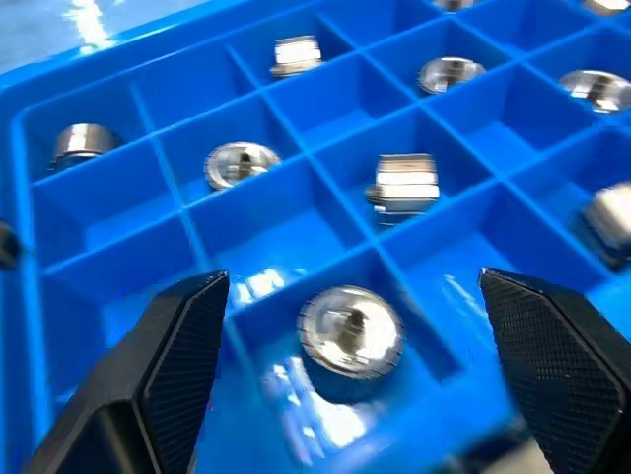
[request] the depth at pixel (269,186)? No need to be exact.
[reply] I'd say 169mm.
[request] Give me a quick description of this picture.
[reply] A wrist-camera view of two dark gripper fingers over a blue compartmented tray with shiny metal parts sitting in some of the compartments.
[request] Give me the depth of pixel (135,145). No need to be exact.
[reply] It's roughly 174mm from the lens.
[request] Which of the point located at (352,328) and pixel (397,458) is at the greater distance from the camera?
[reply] That's the point located at (352,328).
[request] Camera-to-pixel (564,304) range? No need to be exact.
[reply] 74mm from the camera.
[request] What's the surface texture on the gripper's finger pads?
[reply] They have a fine ribbed or grid-like texture.
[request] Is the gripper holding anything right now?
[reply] No, the fingers are open with nothing gripped between them.
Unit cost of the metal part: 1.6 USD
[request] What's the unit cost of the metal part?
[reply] The metal part costs 1.6 USD per unit.
